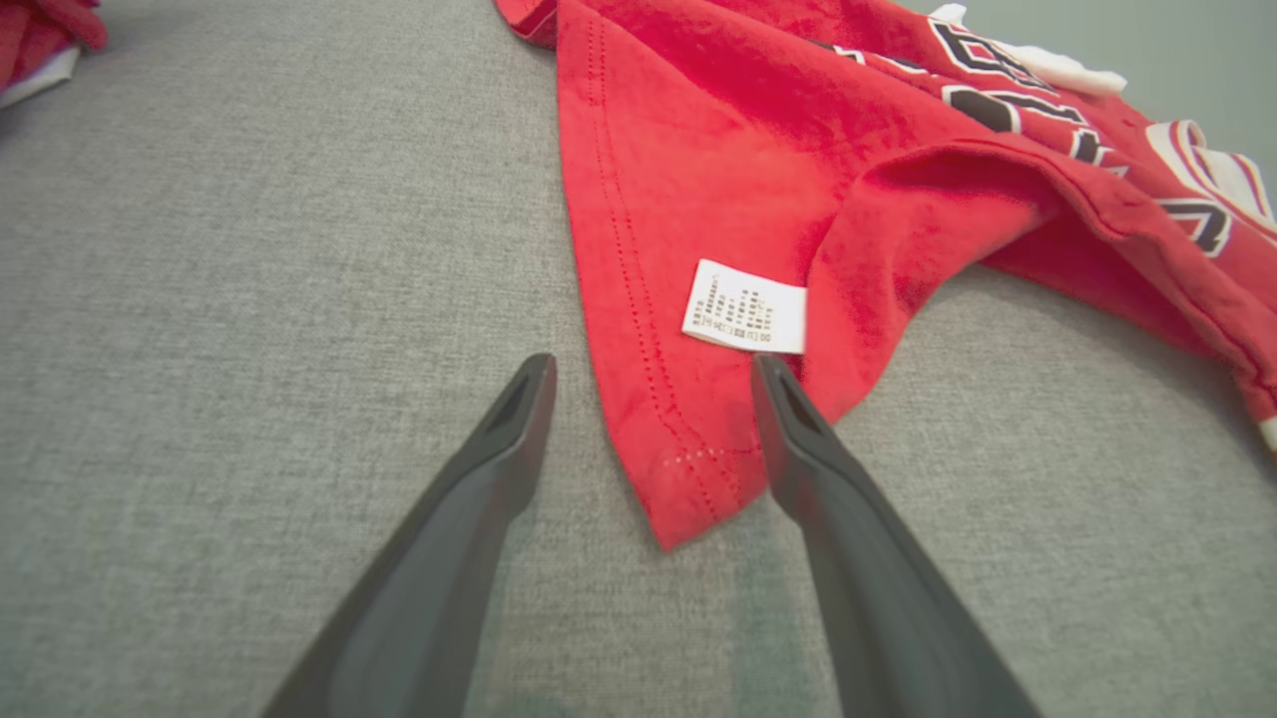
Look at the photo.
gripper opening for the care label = 31 millimetres
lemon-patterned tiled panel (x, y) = Lemon-patterned tiled panel not found
